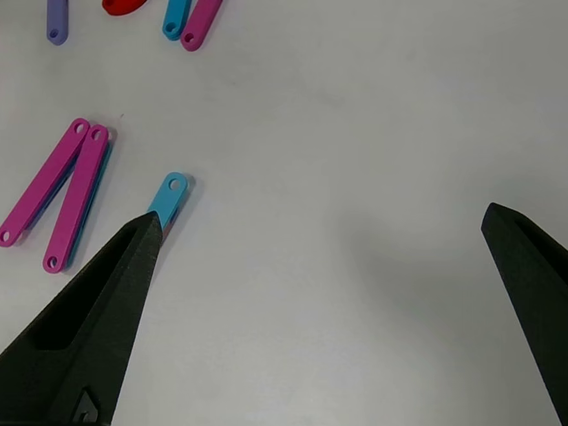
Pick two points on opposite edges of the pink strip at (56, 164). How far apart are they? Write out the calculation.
Physical size: about 13.0 cm
Opposite edges: (1, 245), (87, 120)
Size in the image = sqrt((87 - 1)^2 + (245 - 120)^2) = 152 px
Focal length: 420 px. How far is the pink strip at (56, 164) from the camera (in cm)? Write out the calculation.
Distance = focal length * physical size / size in the image = 420 * 13.0 / 152 = 35.9 cm
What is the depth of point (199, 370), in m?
0.30
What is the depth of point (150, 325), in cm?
32.1
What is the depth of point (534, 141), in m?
0.28
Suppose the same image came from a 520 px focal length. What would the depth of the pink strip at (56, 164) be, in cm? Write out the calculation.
Distance = focal length * physical size / size in the image = 520 * 13.0 / 152 = 44.5 cm
